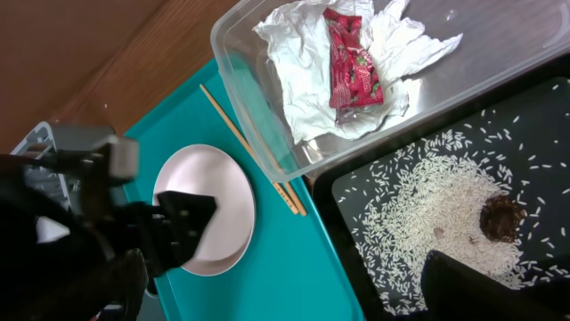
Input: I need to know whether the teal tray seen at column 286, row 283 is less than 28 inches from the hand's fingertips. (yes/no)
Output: Yes
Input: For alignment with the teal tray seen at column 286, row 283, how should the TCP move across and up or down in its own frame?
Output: Right: 0.1 inches, then down: 9.0 inches
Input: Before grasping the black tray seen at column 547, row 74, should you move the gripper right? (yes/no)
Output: Yes
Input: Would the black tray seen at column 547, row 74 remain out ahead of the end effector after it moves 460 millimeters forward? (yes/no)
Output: No
